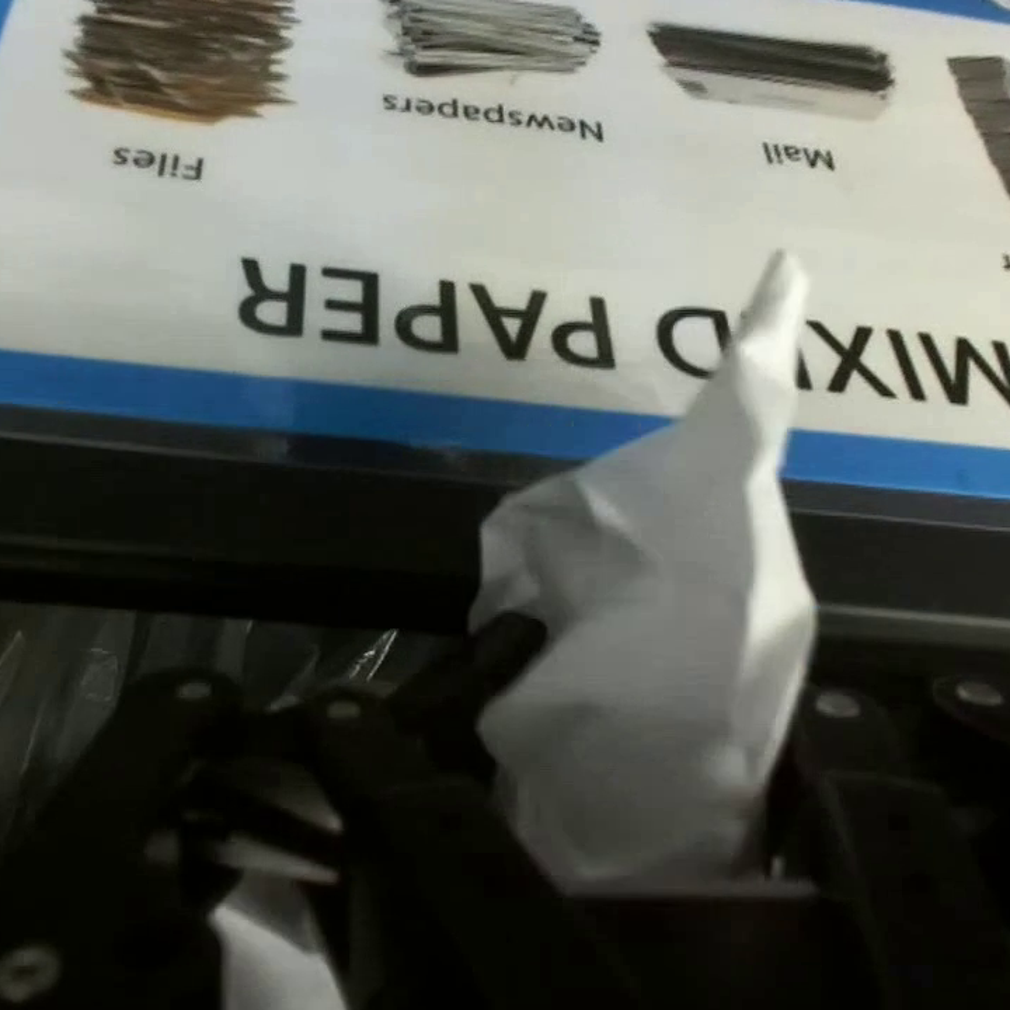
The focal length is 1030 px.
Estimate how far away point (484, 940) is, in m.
0.079
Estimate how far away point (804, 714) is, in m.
0.124
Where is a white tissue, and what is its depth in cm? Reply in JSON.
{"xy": [638, 549], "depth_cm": 13.1}
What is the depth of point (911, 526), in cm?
17.1
